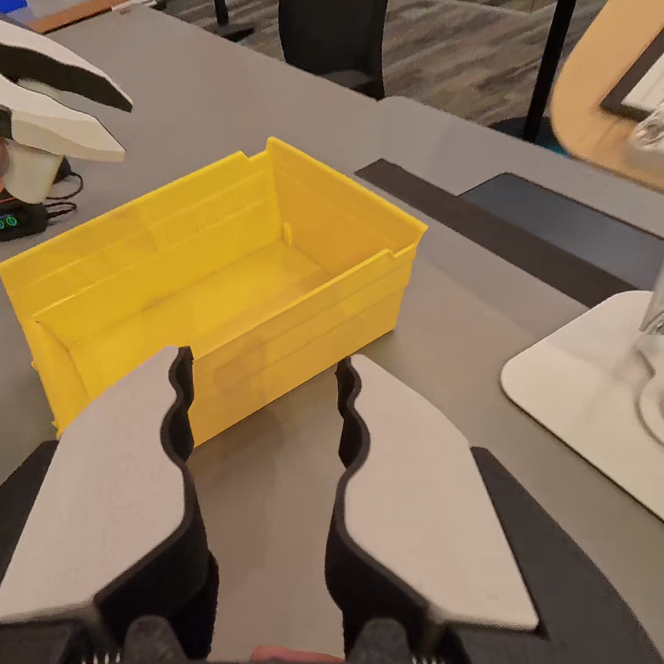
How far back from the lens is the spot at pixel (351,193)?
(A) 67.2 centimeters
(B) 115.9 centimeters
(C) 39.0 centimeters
(C)
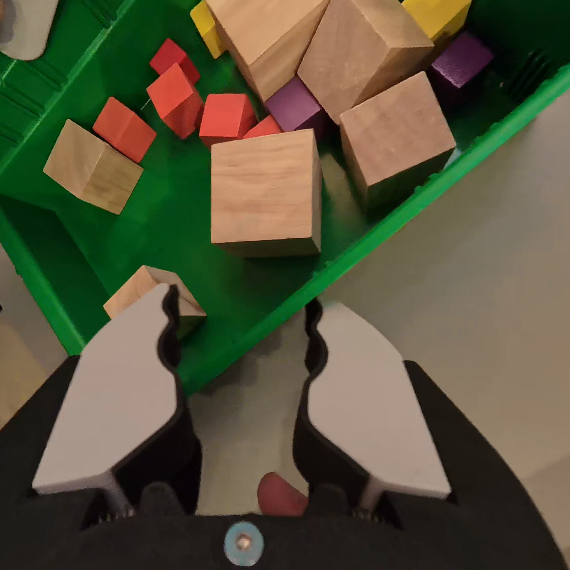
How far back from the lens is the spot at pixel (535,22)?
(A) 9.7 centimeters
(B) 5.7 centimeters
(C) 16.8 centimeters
(C)
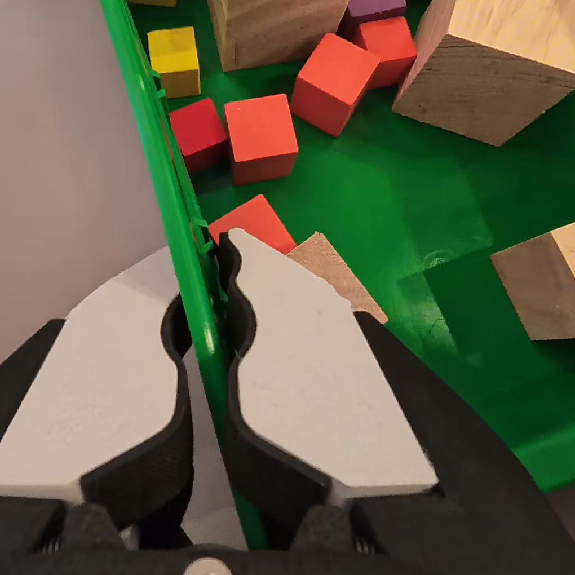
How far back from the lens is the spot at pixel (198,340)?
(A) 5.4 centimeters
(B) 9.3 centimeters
(B)
